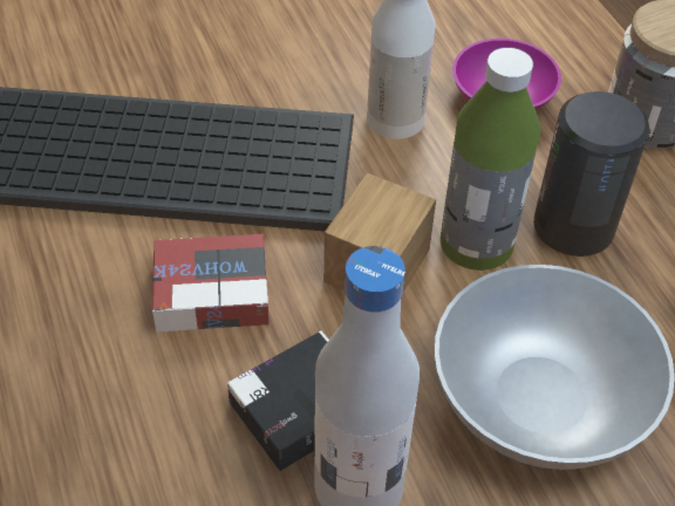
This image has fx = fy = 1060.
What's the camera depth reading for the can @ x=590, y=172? Looks like 77.4 cm.
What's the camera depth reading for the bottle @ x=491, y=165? Looks like 74.9 cm.
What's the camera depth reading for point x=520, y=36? Looks like 102.6 cm.
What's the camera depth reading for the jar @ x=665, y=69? Looks like 86.1 cm.
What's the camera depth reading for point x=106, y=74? Looks like 97.9 cm.
